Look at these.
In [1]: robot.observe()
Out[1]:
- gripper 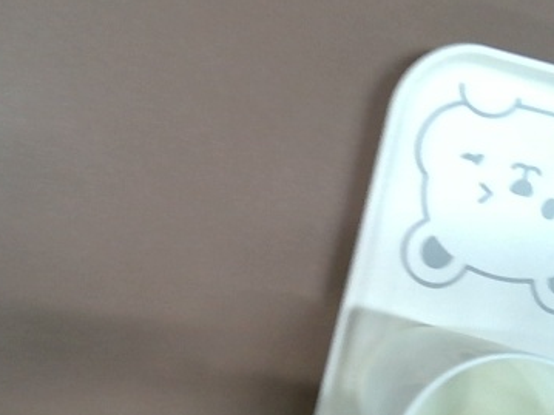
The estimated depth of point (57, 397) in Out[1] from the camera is 0.254 metres.
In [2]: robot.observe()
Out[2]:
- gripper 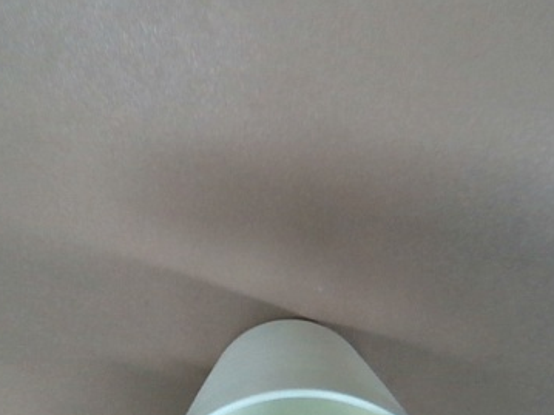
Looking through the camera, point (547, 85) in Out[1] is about 0.269 metres away.
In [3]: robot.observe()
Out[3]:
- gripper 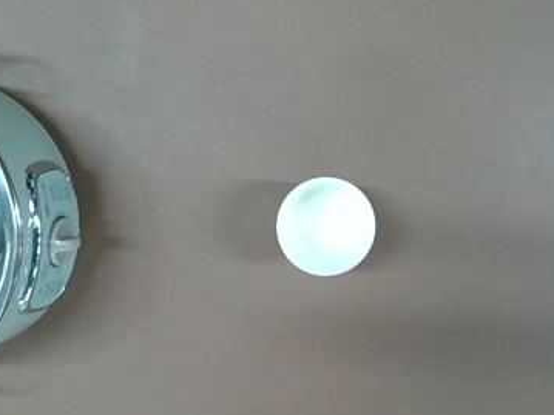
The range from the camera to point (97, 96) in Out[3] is 0.546 metres.
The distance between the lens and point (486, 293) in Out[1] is 0.270 metres.
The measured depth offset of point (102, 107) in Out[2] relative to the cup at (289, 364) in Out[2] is 0.047 metres.
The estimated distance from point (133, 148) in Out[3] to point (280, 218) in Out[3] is 0.168 metres.
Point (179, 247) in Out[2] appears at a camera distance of 0.210 metres.
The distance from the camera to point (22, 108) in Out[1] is 0.249 metres.
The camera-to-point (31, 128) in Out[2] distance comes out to 0.203 metres.
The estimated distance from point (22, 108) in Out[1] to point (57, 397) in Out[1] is 0.125 metres.
